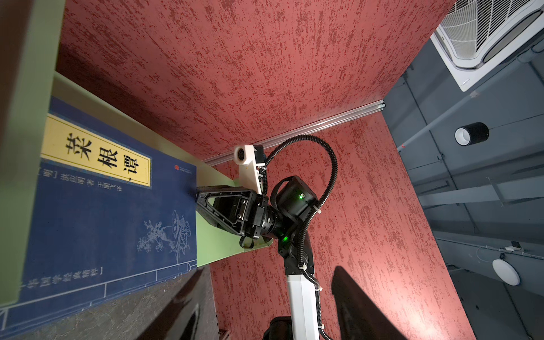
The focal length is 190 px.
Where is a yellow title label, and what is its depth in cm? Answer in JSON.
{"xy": [72, 146], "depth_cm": 13.6}
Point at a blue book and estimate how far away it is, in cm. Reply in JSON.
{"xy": [112, 238], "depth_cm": 14.8}
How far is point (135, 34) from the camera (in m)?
0.35
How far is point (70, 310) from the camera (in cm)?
11.8
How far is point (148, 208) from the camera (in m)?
0.19
